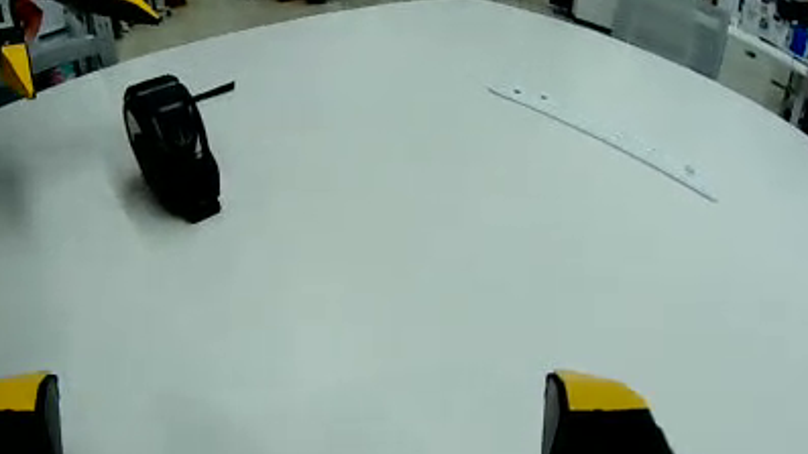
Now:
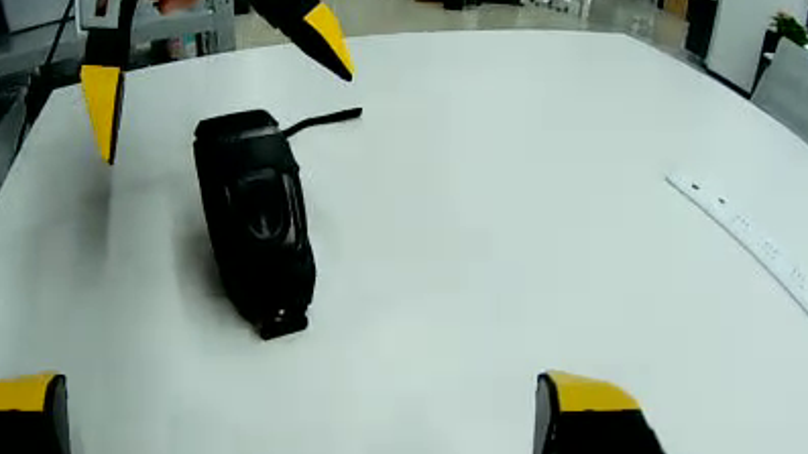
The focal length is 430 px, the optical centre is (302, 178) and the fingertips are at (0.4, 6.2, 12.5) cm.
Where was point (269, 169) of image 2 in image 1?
[179, 102]
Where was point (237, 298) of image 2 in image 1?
[168, 204]
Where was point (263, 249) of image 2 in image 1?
[185, 159]
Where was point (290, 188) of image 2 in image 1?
[196, 117]
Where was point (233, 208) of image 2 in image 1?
[160, 132]
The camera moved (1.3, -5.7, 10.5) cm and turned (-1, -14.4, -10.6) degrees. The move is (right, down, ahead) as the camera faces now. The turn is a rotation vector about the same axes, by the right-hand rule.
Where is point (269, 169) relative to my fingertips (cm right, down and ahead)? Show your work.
In image 1: (179, 102)
Lens distortion: too large to triangulate
Estimated depth ≈ 17.9 cm
Right of the camera = (x - centre x) * depth / focal length = (269 - 302) * 17.9 / 430 = -1.4 cm
Down from the camera = (y - centre y) * depth / focal length = (169 - 178) * 17.9 / 430 = -0.4 cm
Offset = (right, down, depth) - fingertips = (-1.4, -0.4, 17.9) - (0.4, 6.2, 12.5) = (-1.8, -6.6, 5.4) cm
Between the fingers? no
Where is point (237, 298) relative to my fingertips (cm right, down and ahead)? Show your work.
In image 1: (168, 204)
Lens distortion: small
Without the rotation = (168, 204) rotated by (1, 14.4, 10.6) degrees = (278, 181)
Shift in y = 181 - 298 = -117 px
Pixels from centre = 181 - 178 = 3 px
Depth = (focal length * move down - pixels from centre * move ahead) / shift = (430 * (-5.7) - 3 * 10.5) / (-117) = (-2451 - 31.5) / (-117) = -2482.5 / (-117) = 21.2 cm
Right of the camera ≈ -3.4 cm
Down from the camera ≈ 6.1 cm
Offset = (right, down, depth) - fingertips = (-3.4, 6.1, 21.2) - (0.4, 6.2, 12.5) = (-3.8, -0.1, 8.7) cm
Between the fingers? no
